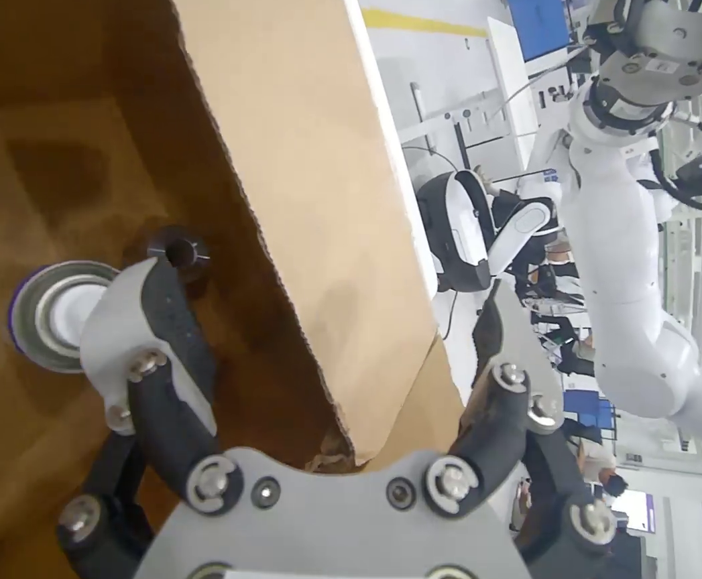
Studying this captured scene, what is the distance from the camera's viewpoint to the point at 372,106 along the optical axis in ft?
0.594

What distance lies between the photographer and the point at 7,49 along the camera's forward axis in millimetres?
112

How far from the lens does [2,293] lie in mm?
156

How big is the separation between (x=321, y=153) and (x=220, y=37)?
0.186 feet

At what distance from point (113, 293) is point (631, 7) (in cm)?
32.6

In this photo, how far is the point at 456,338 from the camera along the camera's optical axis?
2.345 metres

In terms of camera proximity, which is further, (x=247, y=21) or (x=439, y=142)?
(x=439, y=142)

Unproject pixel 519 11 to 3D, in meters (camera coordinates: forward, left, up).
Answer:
(4.209, -2.429, 3.970)

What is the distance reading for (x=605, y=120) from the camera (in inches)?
10.68

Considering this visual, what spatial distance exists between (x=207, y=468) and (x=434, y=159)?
235.9 cm

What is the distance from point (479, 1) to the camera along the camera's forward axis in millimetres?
3492

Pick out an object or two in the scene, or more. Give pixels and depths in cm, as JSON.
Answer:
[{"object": "silver can", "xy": [46, 323], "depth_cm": 10.4}]

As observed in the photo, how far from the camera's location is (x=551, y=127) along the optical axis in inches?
13.43

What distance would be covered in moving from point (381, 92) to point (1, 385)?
0.572 metres

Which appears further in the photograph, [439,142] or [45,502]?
[439,142]

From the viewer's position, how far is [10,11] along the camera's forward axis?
3.68 inches

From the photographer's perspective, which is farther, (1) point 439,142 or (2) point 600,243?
(1) point 439,142

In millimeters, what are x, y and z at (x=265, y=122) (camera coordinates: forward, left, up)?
(110, 31, 61)
